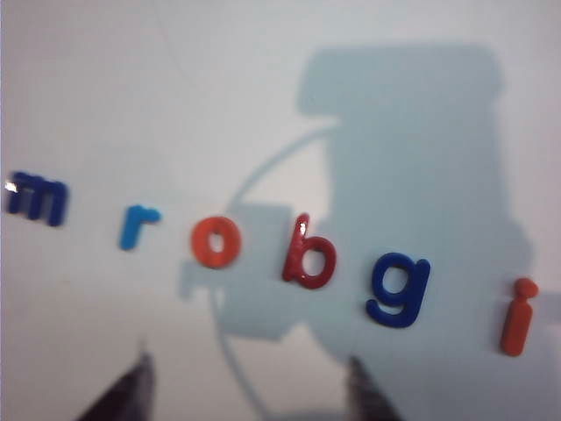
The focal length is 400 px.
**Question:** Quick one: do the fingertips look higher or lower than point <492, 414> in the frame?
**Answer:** Higher

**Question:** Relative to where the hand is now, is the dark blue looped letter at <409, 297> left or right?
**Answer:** Right

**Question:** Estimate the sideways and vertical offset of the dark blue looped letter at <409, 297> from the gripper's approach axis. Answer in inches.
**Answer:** Right by 2.4 in, down by 1.7 in

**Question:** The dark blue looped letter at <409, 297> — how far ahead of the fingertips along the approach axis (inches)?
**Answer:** 2.7 in

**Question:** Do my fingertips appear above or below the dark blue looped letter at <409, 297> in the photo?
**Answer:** Below

